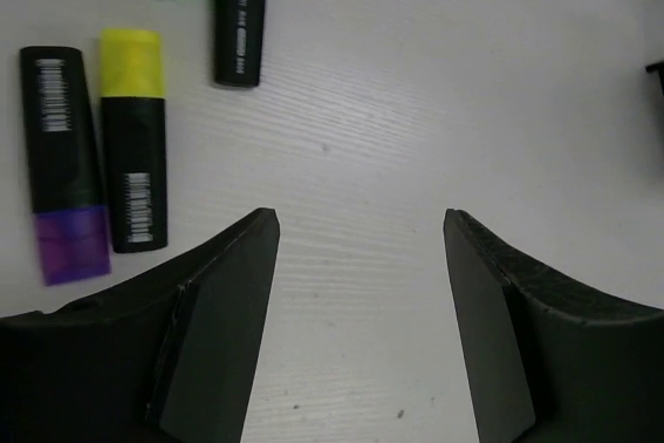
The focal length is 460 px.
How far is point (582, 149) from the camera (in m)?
0.370
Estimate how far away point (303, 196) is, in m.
0.263
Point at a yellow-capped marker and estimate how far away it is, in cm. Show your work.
Location: (134, 106)
Edge pixels: (131, 30), (137, 251)
Size in pixels = sqrt((137 - 131)^2 + (251 - 30)^2) = 221 px
Real size: about 10.4 cm
Depth = focal length * real size / size in pixels = 460 * 10.4 / 221 = 21.6 cm
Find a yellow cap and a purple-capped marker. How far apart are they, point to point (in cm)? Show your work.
Yellow cap: at (131, 50), depth: about 21.2 cm
Purple-capped marker: at (59, 123), depth: about 19.9 cm
Offset in the image plane: about 4.3 cm
Depth offset = 21.2 - 19.9 = 1.3 cm
Distance = sqrt(offset in the image plane^2 + depth offset^2) = sqrt(4.3^2 + 1.3^2) = 4.5 cm
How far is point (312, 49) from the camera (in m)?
0.268
